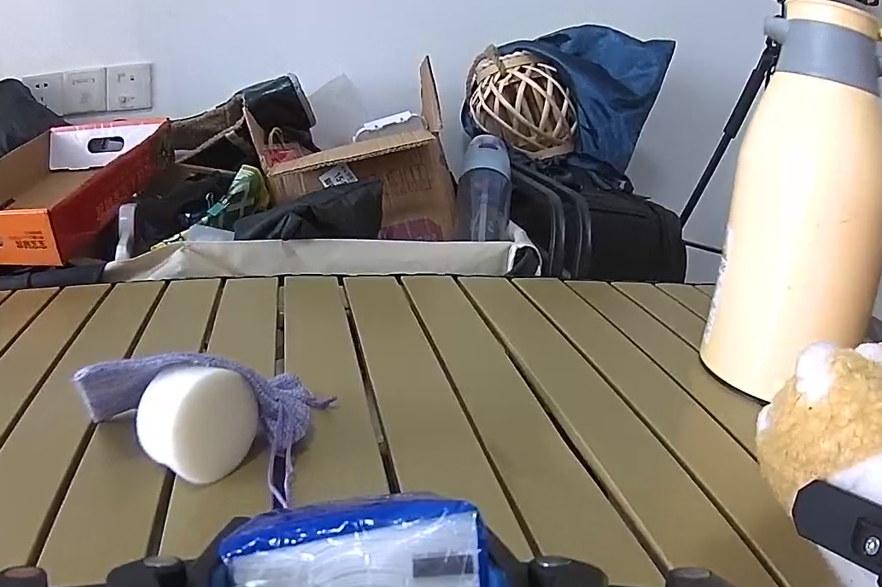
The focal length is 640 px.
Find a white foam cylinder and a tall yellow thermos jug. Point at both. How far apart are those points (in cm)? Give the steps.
White foam cylinder: pixel (195, 417), depth ~ 30.8 cm
Tall yellow thermos jug: pixel (816, 198), depth ~ 34.9 cm
Difference in the image plane ~ 42.5 cm
Depth difference = 34.9 - 30.8 = 4.1 cm
Distance = sqrt(difference in the image plane**2 + depth difference**2) = sqrt(42.5**2 + 4.1**2) = 42.7 cm
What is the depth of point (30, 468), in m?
0.334
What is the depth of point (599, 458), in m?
0.359
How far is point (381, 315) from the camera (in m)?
0.556
